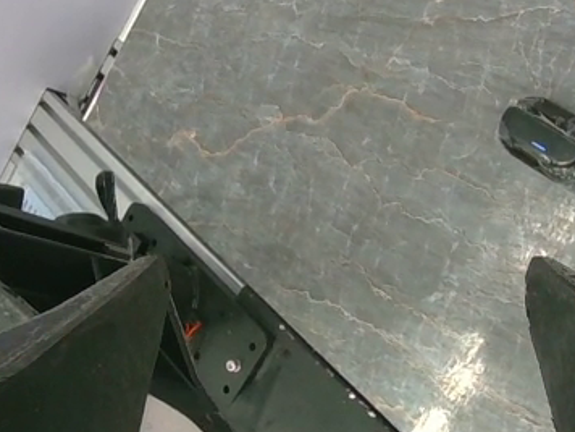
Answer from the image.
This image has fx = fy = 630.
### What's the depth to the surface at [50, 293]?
approximately 0.208 m

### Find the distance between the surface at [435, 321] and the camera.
approximately 0.406 m

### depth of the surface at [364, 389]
approximately 0.431 m

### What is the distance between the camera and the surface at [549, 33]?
approximately 0.384 m

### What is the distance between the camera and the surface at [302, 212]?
approximately 0.482 m

